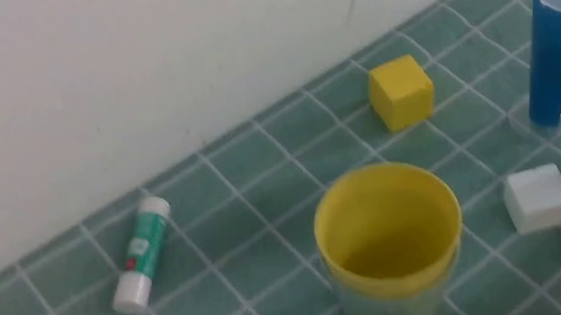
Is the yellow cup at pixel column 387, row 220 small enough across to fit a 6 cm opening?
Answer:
No
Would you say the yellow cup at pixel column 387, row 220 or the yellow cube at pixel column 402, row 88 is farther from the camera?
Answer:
I think the yellow cube.
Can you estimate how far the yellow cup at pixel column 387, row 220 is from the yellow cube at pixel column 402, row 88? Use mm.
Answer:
Roughly 143 mm in a straight line.
